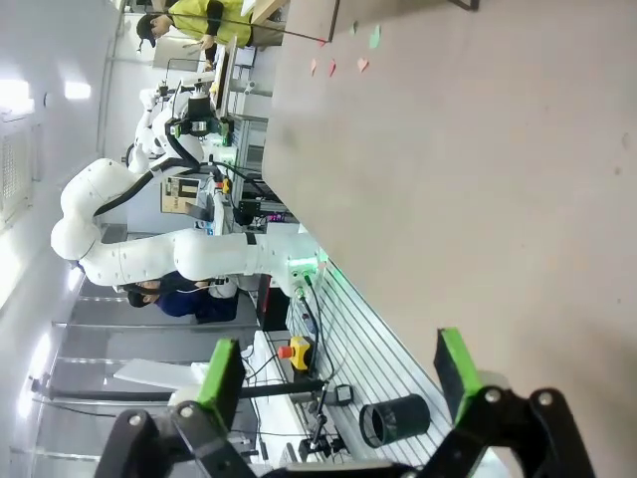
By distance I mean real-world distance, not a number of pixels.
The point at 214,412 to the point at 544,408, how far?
~9.8 cm
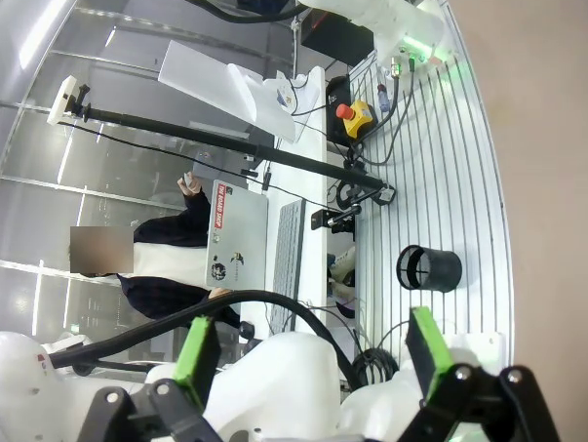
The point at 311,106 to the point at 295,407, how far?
~84.2 cm
